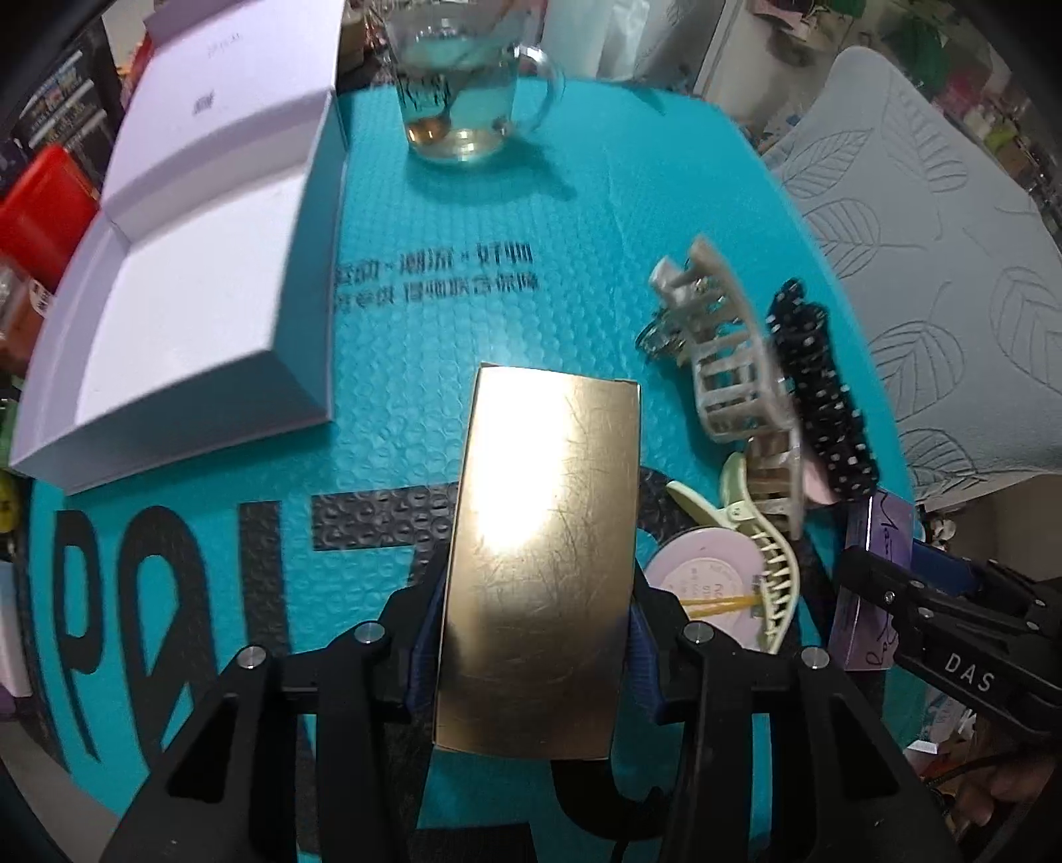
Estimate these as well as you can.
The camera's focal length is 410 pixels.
Tell me how far into the scene the gold card at (539, 582) sits, measured from the camera. 9.1 centimetres.
What's the gold card at (539, 582)'s width? 4.4 centimetres.
Looking at this photo, what's the depth of the round pink compact at (705, 561)? 13.3 centimetres.
Kindly provide the distance between the gold card at (539, 582) and the round pink compact at (705, 561). 7.4 centimetres.
